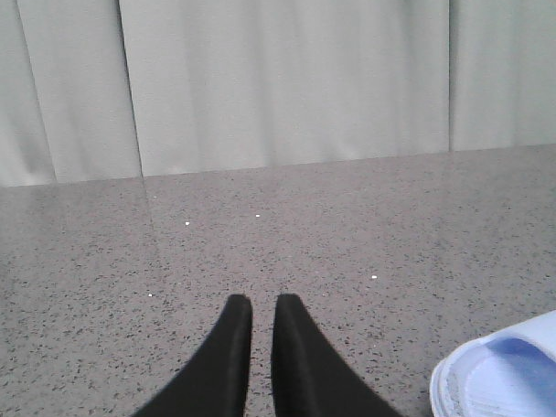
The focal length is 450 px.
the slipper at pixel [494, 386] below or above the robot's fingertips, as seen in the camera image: below
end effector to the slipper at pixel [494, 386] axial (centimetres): 6.1
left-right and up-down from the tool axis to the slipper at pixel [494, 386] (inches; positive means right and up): [4.1, -3.0]
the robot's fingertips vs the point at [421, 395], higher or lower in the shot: higher
